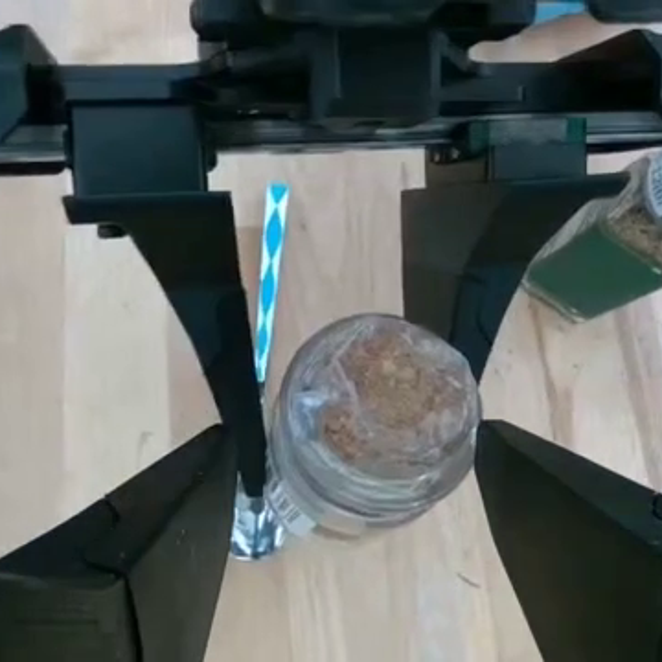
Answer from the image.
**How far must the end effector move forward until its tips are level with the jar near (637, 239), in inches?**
5.5

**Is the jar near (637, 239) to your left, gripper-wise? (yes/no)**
No

